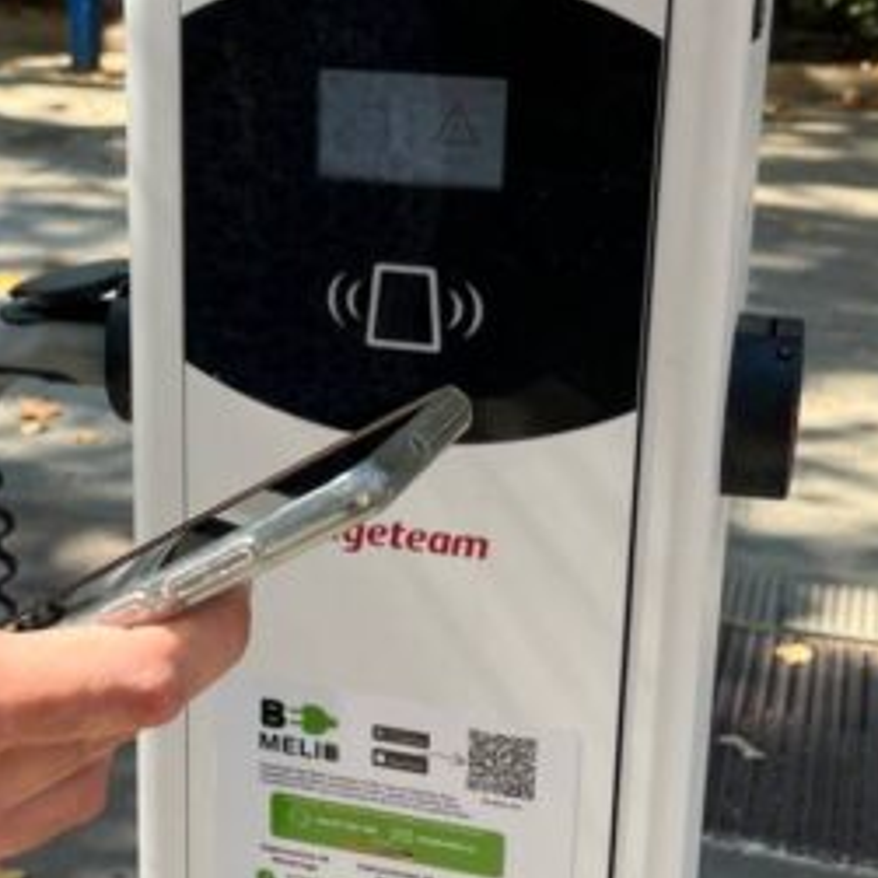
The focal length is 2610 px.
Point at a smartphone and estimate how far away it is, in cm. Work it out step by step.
Location: (260, 522)
Edge pixels: (8, 627), (473, 414)
Size in the image = √((473 − 8)² + (627 − 414)²) = 511 px
Physical size ≈ 12.5 cm
Depth = focal length × physical size / size in the image = 2610 × 12.5 / 511 = 63.8 cm
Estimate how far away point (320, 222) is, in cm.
78.4
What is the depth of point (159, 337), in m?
0.81
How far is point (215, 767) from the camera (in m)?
0.84
